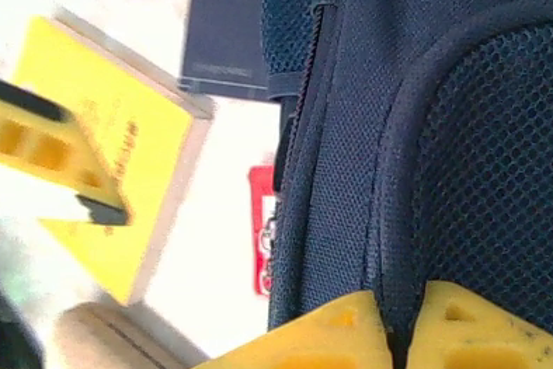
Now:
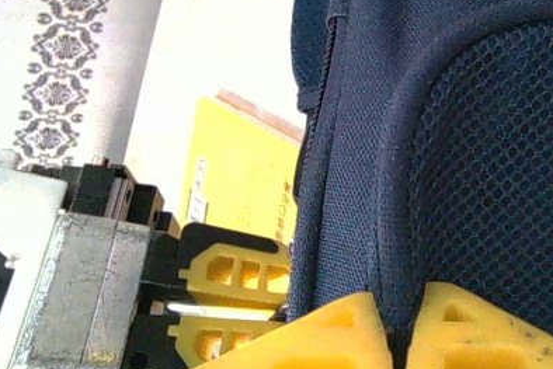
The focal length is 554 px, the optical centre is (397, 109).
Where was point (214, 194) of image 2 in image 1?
hidden
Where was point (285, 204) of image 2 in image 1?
[128, 147]
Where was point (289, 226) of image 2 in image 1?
[131, 172]
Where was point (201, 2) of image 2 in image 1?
out of view
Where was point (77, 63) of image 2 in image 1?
out of view
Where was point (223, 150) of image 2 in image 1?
[59, 80]
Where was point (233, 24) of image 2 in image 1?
out of view
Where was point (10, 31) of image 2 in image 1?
out of view
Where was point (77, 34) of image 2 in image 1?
out of view
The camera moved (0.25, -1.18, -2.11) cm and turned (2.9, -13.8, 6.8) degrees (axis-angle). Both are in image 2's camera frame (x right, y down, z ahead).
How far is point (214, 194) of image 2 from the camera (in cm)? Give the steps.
Match in image 1: hidden, so can't triangulate
Depth ≈ 50.5 cm
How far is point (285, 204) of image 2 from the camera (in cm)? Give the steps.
Match in image 1: (128, 147)
Lens distortion: small
With the camera's turn undone = (128, 147) rotated by (-2.9, 13.8, -6.8) degrees = (284, 193)
Shift in y = 193 − 204 = -11 px
Pixels from centre = 193 − 109 = 84 px
Depth = (focal length × move down − pixels from centre × move ahead) / shift = (554 × (-1.18) − 84 × (-2.11)) / (-11) = (-653.72 − (-177.24)) / (-11) = -476.48 / (-11) = 43.3 cm
